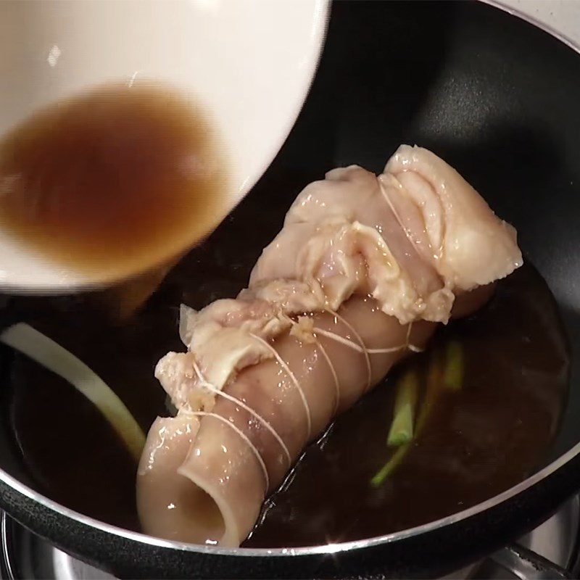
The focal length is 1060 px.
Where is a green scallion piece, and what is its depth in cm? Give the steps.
Pixel: (404, 410)
Opposite edges: (396, 446), (412, 370)
Size in the image = √((412 - 396)² + (446 - 370)²) = 78 px
Real size ≈ 3.6 cm
Depth = focal length × real size / size in the image = 1060 × 3.6 / 78 = 48.9 cm
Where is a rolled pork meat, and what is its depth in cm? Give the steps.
Pixel: (311, 336)
Opposite edges: (143, 528), (459, 177)
Size in the image = √((459 - 143)² + (528 - 177)²) = 472 px
Real size ≈ 21.9 cm
Depth = focal length × real size / size in the image = 1060 × 21.9 / 472 = 49.2 cm
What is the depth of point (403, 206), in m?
0.518
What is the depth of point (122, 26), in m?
0.607
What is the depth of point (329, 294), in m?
0.496
